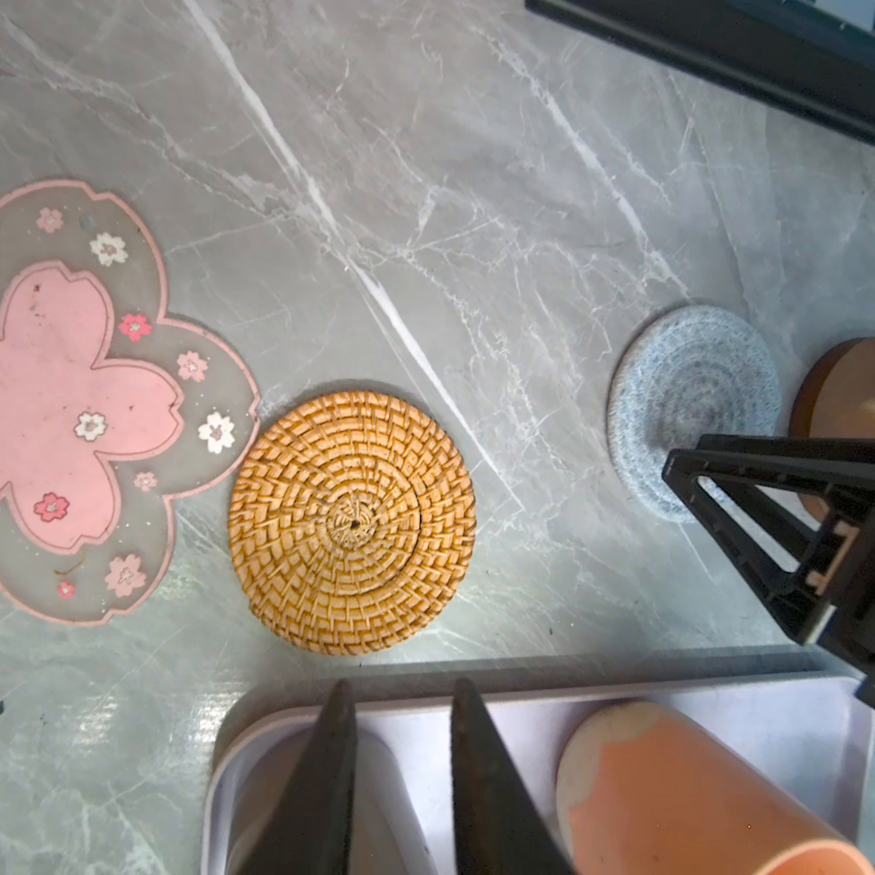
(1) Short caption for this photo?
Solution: Coasters and cups on a grey marbled surface
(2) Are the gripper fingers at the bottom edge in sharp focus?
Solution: No, they're blurry
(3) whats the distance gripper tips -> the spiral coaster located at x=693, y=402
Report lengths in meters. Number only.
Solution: 0.230
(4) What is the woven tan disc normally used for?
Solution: It is put under a cup or hot dish to protect the surface.
